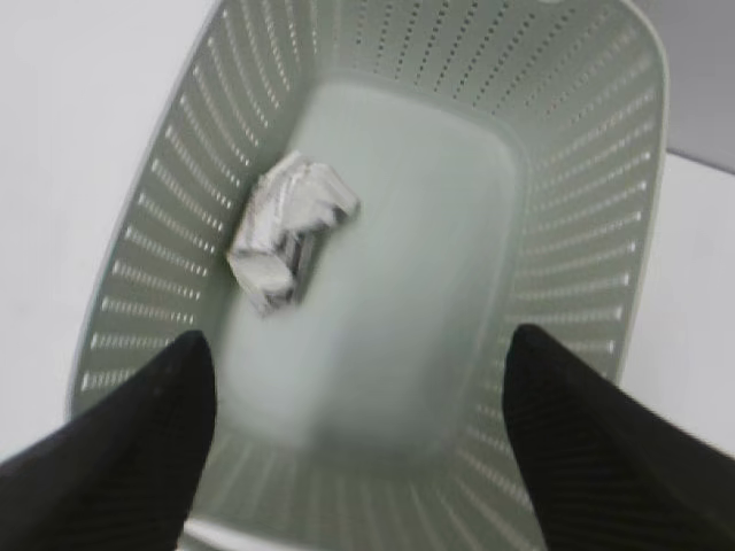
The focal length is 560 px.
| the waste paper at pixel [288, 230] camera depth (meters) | 0.245 |
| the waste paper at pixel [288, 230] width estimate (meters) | 0.037 |
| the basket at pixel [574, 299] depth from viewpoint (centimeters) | 19.9 |
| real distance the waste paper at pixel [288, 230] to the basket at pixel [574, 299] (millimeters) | 120 |
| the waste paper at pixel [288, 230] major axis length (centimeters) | 6.6 |
